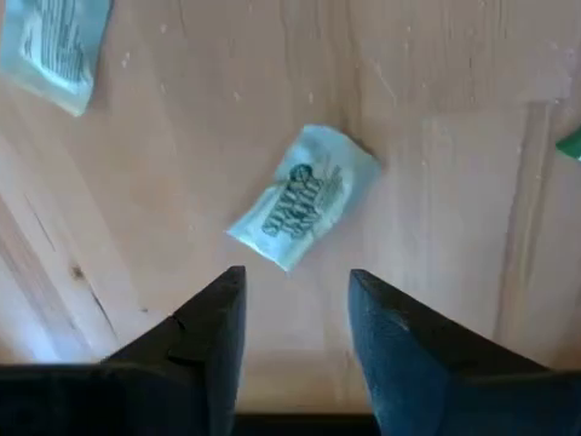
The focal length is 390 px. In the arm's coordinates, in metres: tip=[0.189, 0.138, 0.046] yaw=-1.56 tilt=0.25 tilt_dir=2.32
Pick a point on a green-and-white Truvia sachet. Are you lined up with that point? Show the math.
Green-and-white Truvia sachet: at (53, 29)
Spot straight below the gripper: (318, 207)
Offset right in the image ~ -0.091 m
Offset up in the image ~ 0.063 m
Image right, in the arm's axes = (cos(yaw), sin(yaw)) = (cos(-1.56), sin(-1.56)) = (0.011, -1.000)
Image up, in the arm's axes = (-sin(yaw), cos(yaw)) = (1.000, 0.011)
Move = offset right * image right + offset up * image up = -0.091 * (0.011, -1.000) + 0.063 * (1.000, 0.011) = (0.062, 0.092) m
Goal = tip + move = (0.189, 0.138) + (0.062, 0.092) = (0.251, 0.230) m
Length of the move = sqrt(0.062**2 + 0.092**2) = 0.111 m
Lined up (within 0.02 m)? 0.111 >= 0.02, so no
